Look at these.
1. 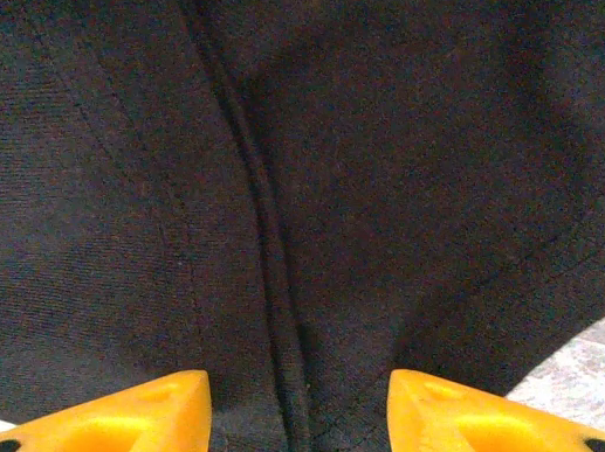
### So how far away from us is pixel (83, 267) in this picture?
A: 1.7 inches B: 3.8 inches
B

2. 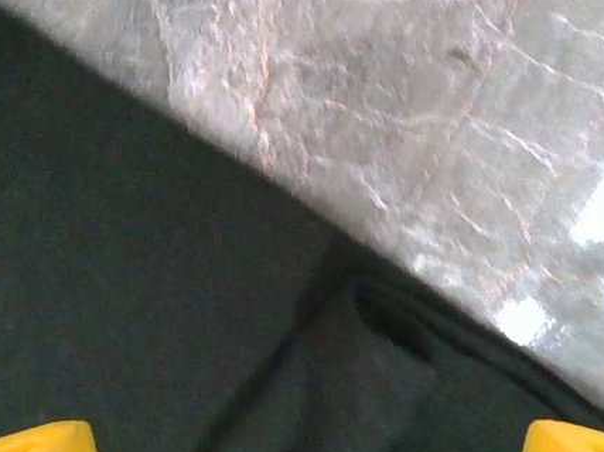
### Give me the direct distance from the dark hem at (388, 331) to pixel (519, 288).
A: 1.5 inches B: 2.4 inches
A

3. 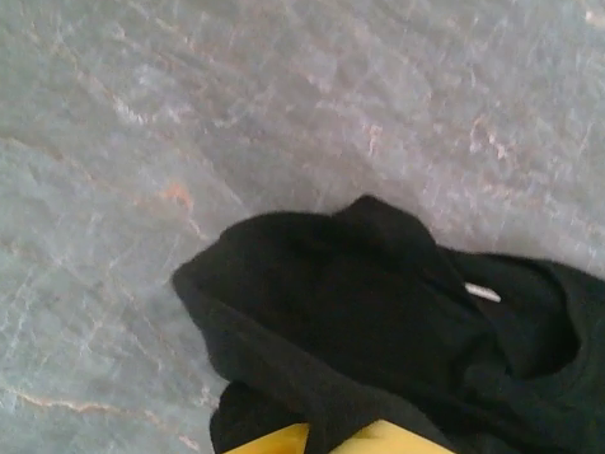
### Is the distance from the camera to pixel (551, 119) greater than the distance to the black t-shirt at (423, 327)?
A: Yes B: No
A

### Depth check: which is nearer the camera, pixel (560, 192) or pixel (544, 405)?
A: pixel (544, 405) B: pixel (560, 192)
A

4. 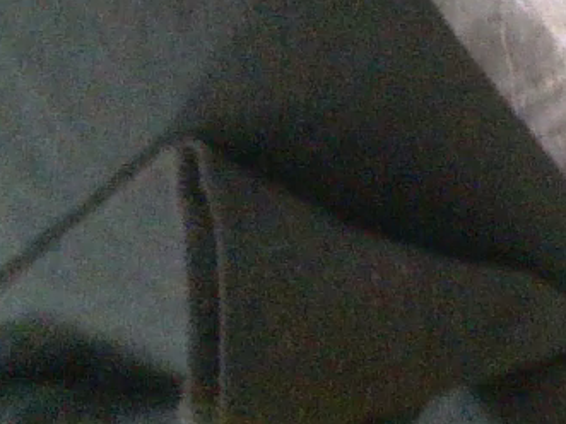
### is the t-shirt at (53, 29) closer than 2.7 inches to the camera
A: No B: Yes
A

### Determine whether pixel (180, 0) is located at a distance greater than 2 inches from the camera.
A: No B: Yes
B

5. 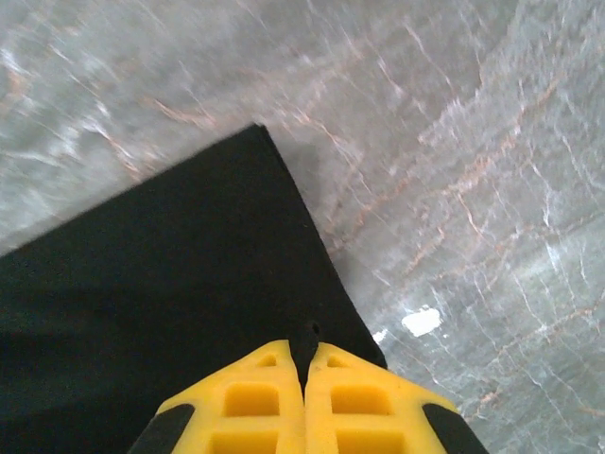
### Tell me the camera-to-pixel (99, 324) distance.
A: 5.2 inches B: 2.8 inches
A

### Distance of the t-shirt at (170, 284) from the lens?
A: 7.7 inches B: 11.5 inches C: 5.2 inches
C

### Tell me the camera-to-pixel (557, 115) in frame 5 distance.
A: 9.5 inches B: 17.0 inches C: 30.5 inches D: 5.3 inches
D

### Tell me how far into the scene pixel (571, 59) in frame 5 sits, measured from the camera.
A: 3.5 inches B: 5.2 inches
B

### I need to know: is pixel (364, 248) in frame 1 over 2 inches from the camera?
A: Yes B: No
A

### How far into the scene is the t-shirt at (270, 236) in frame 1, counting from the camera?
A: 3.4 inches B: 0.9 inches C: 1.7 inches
A

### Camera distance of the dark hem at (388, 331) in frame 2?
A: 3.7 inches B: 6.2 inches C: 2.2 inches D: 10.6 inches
B

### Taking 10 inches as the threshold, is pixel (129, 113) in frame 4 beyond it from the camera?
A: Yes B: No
B

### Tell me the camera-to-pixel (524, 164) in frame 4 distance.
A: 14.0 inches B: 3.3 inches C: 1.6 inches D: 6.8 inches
B

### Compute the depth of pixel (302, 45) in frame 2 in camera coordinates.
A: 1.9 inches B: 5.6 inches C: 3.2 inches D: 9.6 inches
B

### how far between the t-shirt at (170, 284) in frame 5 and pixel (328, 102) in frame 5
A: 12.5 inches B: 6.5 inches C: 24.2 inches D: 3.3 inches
D

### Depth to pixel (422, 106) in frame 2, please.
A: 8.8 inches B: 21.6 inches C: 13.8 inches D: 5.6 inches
D

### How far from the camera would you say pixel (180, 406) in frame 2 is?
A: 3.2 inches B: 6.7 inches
B

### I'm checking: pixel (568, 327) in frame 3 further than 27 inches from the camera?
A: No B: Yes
A

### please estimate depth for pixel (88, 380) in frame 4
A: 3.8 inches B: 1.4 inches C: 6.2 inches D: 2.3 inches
C

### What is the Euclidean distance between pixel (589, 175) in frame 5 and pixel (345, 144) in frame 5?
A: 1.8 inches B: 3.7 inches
B

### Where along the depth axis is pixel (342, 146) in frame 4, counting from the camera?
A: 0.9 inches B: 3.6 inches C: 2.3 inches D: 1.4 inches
B

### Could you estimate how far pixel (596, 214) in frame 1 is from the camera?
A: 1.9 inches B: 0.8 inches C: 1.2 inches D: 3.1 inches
D

